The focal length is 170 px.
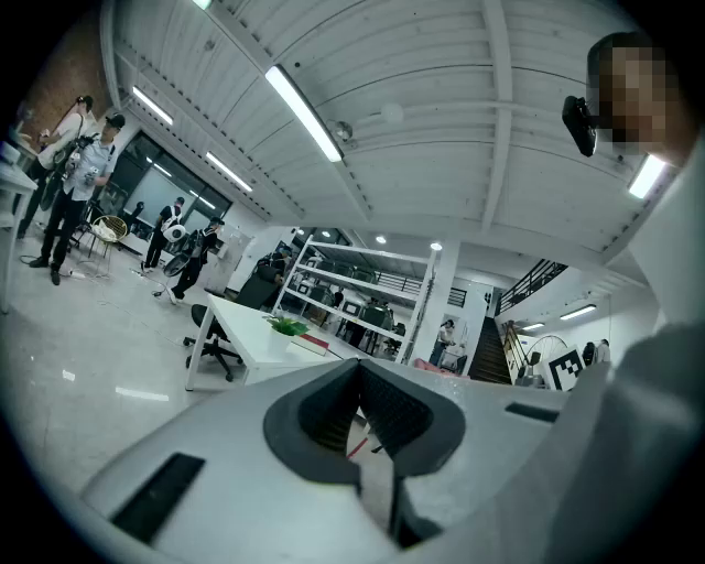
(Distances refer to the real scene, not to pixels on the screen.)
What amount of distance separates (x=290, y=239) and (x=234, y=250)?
2.157 metres

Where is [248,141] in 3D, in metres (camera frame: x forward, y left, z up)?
(2.036, 1.809, 2.308)

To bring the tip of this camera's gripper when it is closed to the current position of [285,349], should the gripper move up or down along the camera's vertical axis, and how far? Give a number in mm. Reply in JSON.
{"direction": "down", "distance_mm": 268}

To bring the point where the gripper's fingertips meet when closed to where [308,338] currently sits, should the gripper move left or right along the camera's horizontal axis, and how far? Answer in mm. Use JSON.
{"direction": "left", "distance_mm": 285}

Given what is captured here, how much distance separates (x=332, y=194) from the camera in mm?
2867

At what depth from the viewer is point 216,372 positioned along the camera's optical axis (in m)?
1.143

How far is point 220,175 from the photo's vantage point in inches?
131.05

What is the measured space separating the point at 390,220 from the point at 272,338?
2.629m

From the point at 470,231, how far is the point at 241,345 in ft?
8.671

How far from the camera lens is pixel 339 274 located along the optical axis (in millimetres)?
2239

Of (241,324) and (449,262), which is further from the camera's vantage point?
(449,262)

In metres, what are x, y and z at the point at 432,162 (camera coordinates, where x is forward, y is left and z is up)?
(1.551, -0.866, 1.301)

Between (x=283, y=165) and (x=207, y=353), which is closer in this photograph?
(x=207, y=353)

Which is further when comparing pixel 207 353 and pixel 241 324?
pixel 207 353

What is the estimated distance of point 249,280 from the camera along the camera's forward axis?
5.703 ft

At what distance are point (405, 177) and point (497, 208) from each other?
48.66 inches

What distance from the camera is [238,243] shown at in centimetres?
392.2

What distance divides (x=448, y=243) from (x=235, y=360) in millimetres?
3011

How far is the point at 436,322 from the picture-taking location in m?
1.746

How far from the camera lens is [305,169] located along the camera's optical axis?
2415 mm

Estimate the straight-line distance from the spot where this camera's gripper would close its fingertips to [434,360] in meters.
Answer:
4.540

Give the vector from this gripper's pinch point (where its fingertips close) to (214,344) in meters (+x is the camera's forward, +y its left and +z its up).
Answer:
(1.177, 1.406, -0.607)

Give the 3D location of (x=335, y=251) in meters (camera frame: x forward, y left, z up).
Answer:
(2.529, 0.309, 0.404)

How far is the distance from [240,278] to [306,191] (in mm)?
3191

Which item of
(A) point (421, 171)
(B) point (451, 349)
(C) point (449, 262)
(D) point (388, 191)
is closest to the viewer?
(A) point (421, 171)

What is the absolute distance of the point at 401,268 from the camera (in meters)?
2.139

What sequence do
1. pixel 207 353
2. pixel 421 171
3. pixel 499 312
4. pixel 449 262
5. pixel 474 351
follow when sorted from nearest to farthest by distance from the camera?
1. pixel 207 353
2. pixel 421 171
3. pixel 449 262
4. pixel 474 351
5. pixel 499 312
